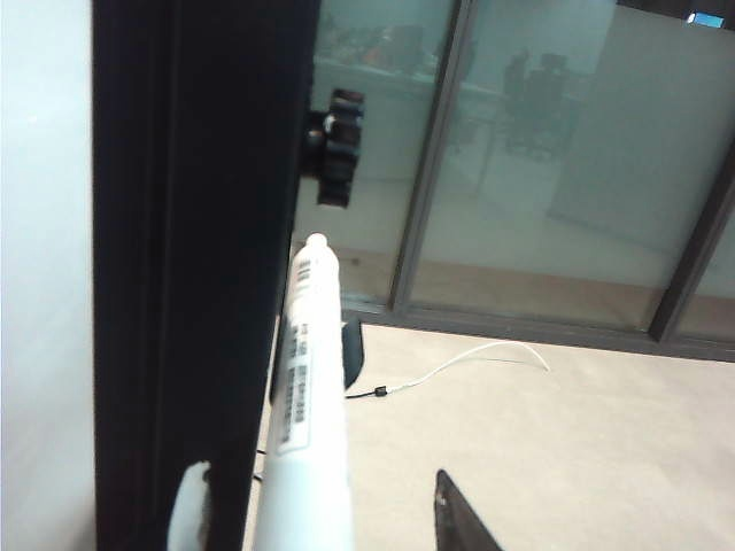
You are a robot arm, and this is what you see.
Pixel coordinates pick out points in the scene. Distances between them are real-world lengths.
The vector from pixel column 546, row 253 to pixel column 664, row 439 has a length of sixty-four centimetres.
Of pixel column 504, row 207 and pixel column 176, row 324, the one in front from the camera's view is pixel column 176, row 324.
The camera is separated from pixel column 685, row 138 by one hundred fifty-six centimetres.
